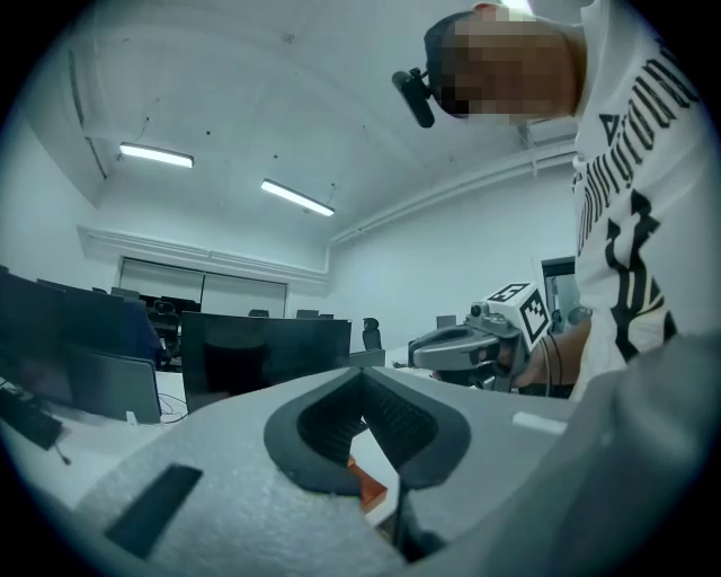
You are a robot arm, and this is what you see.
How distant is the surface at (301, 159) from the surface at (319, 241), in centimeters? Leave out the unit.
220.1
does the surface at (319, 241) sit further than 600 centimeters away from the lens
no
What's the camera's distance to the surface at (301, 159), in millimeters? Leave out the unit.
2231
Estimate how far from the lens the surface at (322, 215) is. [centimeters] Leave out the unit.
371.1
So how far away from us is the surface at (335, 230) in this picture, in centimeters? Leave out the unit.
430.3
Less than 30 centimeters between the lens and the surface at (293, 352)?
no
